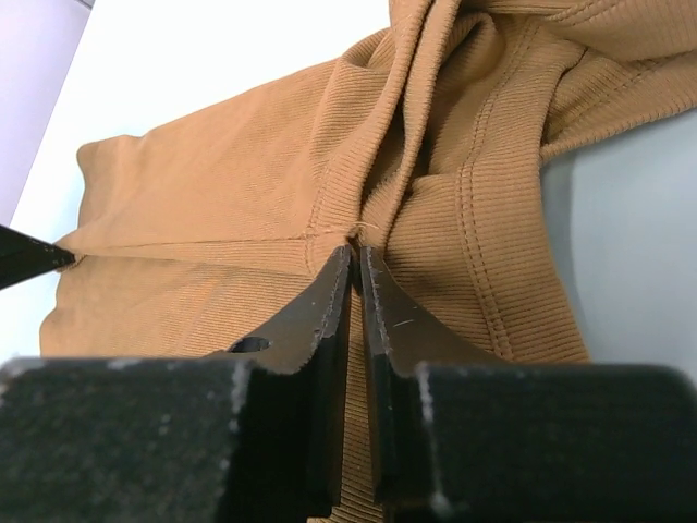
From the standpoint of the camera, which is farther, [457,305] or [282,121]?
[282,121]

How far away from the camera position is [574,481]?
3.2 centimetres

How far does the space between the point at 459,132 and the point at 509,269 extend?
6.2 centimetres

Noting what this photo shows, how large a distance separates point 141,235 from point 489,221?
0.239m

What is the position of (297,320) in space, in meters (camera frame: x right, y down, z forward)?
(-0.012, 0.012, 0.091)

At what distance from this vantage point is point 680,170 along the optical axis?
4.70 inches

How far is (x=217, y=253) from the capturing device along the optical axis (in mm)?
231

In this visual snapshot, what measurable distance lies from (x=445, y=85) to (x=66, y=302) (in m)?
0.367

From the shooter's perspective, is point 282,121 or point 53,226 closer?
point 282,121

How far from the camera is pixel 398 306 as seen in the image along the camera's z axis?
98 mm

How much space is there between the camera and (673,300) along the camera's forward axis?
0.110m

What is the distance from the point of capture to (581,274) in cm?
12.6

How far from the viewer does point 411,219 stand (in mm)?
162

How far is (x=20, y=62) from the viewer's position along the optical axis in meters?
0.651

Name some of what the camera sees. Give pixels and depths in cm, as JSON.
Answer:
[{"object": "tan cloth", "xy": [218, 185], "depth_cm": 26.1}]

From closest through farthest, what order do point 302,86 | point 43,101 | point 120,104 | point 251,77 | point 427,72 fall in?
point 427,72, point 302,86, point 251,77, point 120,104, point 43,101

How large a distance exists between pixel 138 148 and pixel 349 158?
0.274 metres

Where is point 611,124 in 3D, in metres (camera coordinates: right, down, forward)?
(0.085, -0.046, 0.139)
